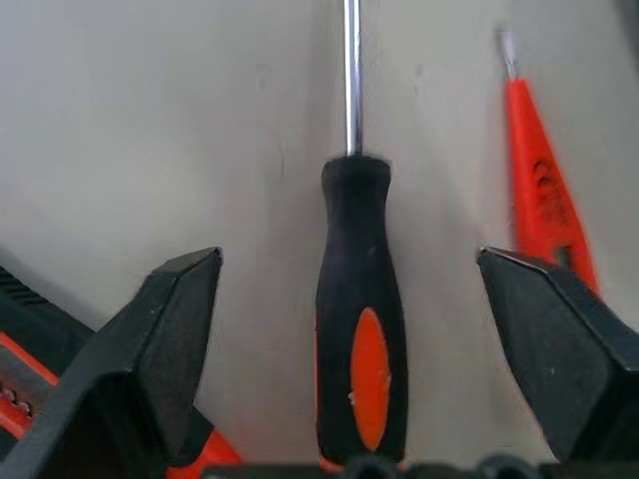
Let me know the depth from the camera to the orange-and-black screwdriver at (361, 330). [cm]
9.0 cm.
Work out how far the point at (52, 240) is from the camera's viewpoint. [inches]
4.0 in.
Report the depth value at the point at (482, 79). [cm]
12.9 cm.
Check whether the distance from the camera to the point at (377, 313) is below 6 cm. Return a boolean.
False
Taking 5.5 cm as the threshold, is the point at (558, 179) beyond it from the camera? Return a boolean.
True
